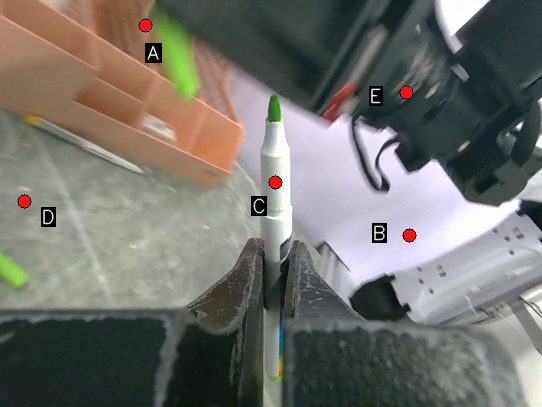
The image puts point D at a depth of 33 cm.
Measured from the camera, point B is 78 cm away.
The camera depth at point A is 51 cm.
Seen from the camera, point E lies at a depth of 20 cm.
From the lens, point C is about 11 cm away.
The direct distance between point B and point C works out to 74 cm.
